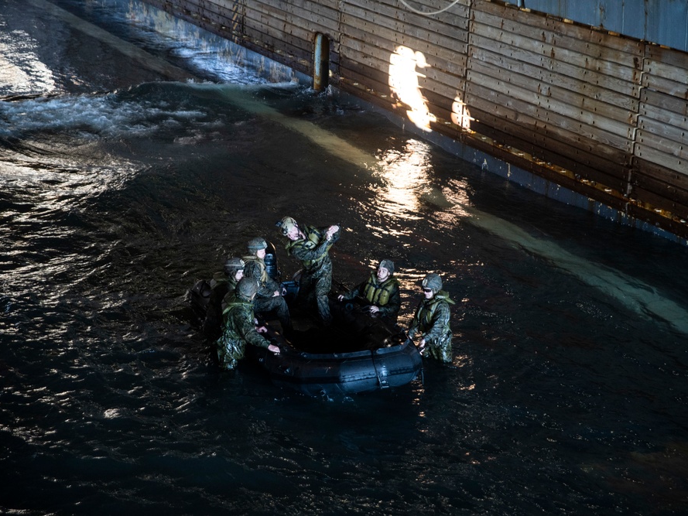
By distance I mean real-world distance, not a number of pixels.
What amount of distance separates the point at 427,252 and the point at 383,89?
6873 mm

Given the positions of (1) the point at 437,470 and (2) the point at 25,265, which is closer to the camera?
(1) the point at 437,470

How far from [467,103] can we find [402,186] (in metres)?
2.45

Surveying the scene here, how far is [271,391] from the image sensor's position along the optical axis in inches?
362

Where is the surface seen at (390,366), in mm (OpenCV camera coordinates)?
(520, 1212, 8664)

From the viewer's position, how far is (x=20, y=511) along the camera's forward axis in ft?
24.4

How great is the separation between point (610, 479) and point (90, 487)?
5.28 meters

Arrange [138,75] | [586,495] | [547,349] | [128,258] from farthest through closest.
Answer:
[138,75] > [128,258] > [547,349] > [586,495]

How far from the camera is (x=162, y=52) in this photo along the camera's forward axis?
23.6 m

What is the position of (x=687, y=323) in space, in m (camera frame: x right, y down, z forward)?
(4.84, 0.93, 10.83)

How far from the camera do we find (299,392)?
899 centimetres

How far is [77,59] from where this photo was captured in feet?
72.6

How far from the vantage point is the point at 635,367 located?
984cm

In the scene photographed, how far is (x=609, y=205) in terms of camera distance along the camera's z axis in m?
13.6

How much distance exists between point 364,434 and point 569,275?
5.04 meters

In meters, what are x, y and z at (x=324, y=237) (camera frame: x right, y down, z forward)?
(-0.25, -0.27, 10.04)

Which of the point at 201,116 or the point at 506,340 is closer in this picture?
the point at 506,340

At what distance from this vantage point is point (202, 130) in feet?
57.2

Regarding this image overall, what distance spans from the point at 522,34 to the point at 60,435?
10.5 m

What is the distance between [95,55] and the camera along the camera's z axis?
22.6 meters

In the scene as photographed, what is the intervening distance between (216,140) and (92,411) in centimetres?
921

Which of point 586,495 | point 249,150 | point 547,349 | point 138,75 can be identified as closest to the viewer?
point 586,495

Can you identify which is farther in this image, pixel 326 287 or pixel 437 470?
pixel 326 287
